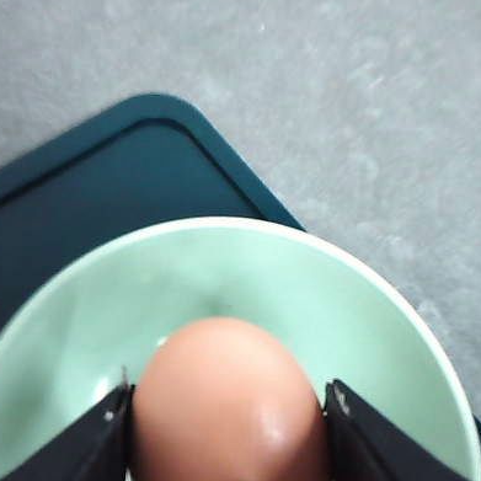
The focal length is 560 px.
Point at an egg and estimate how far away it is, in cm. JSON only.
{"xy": [231, 469], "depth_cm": 10.1}
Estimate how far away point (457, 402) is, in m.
0.160
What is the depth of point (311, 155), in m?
0.261
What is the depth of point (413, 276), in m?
0.245
